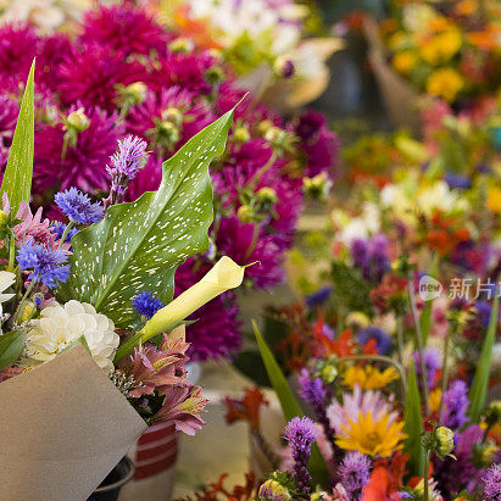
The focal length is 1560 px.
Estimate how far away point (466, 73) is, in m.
3.408
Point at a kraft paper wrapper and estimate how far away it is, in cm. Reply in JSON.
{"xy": [393, 84], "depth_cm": 343.2}
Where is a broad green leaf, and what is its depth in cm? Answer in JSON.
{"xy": [149, 233], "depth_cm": 165.4}
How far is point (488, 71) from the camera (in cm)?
342.2
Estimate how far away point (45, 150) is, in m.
1.803
